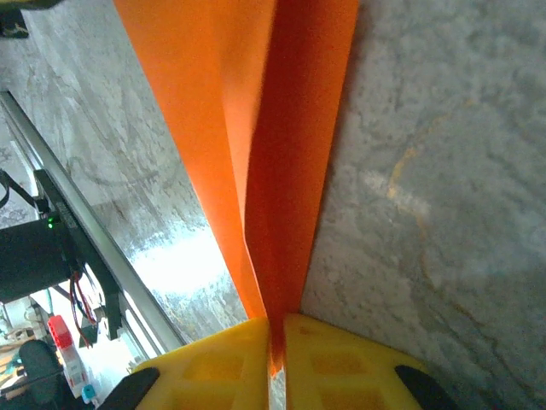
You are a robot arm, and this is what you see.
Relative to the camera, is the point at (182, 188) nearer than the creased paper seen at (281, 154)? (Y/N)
N

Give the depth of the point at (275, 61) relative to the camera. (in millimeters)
Somewhere near 65 mm.

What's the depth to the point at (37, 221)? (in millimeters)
The point at (37, 221) sits about 296 mm away.

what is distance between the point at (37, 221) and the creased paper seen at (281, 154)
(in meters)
About 0.310 m apart.

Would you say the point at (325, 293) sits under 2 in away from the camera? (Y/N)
N

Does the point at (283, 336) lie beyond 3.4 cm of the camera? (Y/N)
Y

